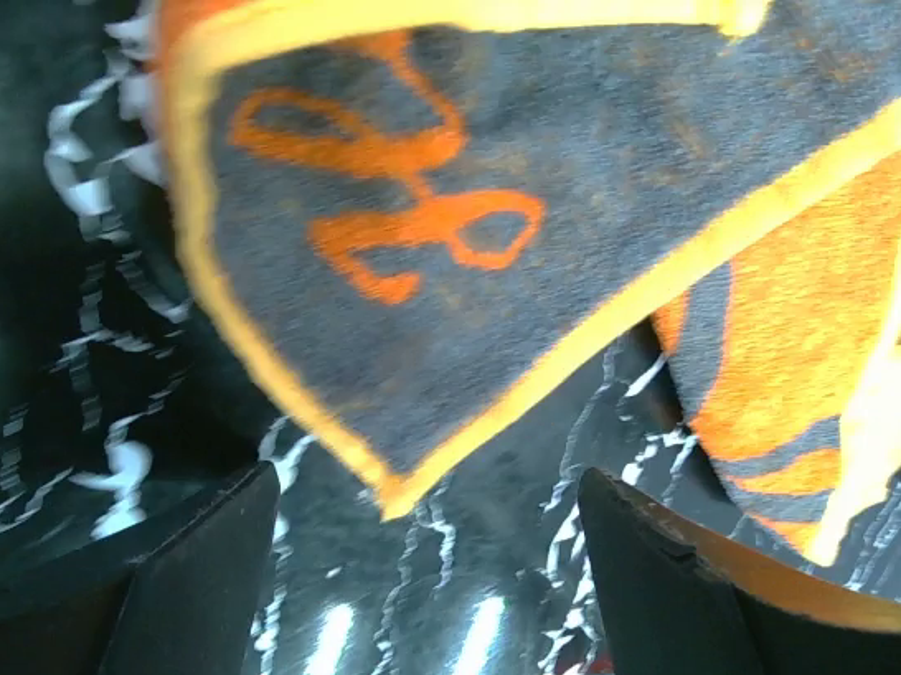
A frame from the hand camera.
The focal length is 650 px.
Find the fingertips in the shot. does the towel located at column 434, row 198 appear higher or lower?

higher

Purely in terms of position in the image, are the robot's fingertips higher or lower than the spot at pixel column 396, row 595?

higher

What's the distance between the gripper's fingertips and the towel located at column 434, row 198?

6.4 cm

